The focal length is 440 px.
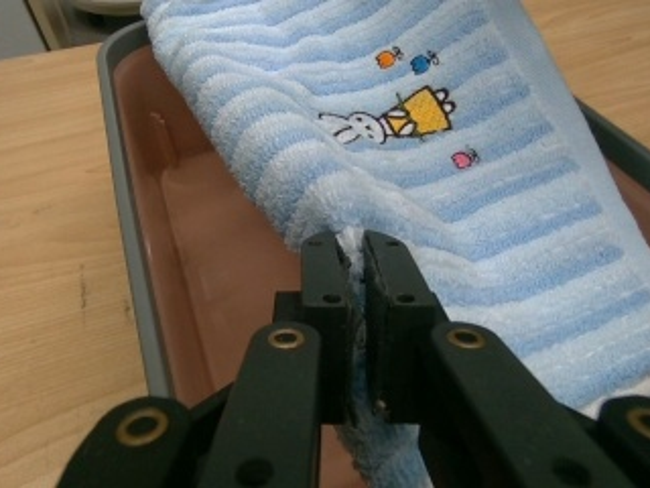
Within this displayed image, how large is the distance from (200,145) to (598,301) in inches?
9.52

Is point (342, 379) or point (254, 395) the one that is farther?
point (342, 379)

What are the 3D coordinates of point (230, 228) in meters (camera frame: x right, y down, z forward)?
(-0.056, -0.009, 0.259)

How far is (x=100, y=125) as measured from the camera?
0.322 meters

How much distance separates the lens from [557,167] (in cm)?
18.2

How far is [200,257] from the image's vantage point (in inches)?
9.60

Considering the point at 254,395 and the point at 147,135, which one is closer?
the point at 254,395

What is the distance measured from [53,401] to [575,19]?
22.14 inches

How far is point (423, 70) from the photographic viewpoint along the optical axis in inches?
8.12

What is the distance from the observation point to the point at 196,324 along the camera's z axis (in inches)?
8.51

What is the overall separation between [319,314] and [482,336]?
0.090 feet

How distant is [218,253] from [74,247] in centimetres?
8.5

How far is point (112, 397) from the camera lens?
19.6 cm

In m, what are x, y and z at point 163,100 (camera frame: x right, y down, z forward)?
(-0.098, -0.087, 0.262)

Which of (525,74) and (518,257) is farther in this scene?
(525,74)

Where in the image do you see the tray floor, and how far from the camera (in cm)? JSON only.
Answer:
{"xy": [210, 245], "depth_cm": 25.0}

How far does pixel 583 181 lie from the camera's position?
179 millimetres

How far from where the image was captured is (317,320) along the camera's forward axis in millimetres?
80
